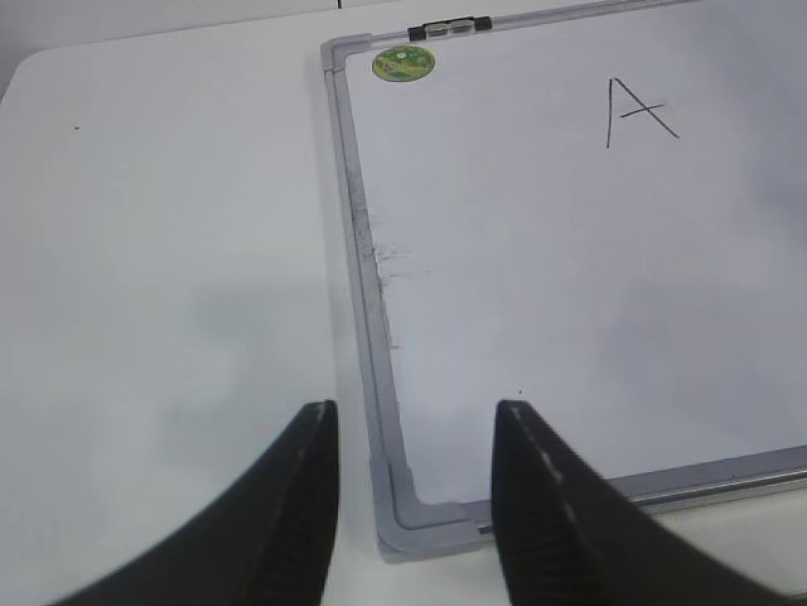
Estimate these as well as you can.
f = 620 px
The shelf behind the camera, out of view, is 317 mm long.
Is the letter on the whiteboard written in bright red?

No, it's written in black.

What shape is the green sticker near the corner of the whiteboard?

Oval

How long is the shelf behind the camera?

317 mm

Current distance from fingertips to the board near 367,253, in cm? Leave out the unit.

30.6

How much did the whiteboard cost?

Can't tell from the photo.

